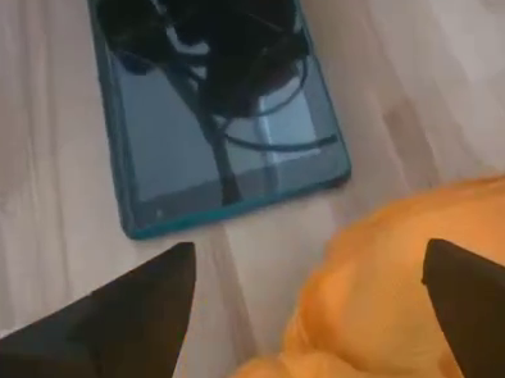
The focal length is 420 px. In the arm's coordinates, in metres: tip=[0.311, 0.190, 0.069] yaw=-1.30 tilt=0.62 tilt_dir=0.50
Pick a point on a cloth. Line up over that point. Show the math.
Cloth: pixel (382, 288)
Spot straight below the gripper: (324, 268)
Error right in the image ~ 0.019 m
Error up in the image ~ -0.009 m
Image right, in the arm's axes = (cos(yaw), sin(yaw)) = (cos(-1.30), sin(-1.30)) = (0.267, -0.964)
Image up, in the arm's axes = (-sin(yaw), cos(yaw)) = (0.964, 0.267)
Move = error right * image right + error up * image up = 0.019 * (0.267, -0.964) + (-0.009) * (0.964, 0.267) = (-0.004, -0.021) m
Goal = tip + move = (0.311, 0.190) + (-0.004, -0.021) = (0.307, 0.169) m
Length of the move = sqrt((-0.004)**2 + (-0.021)**2) = 0.021 m
Lined up to begin with (within 0.02 m)? 0.021 >= 0.02, so no
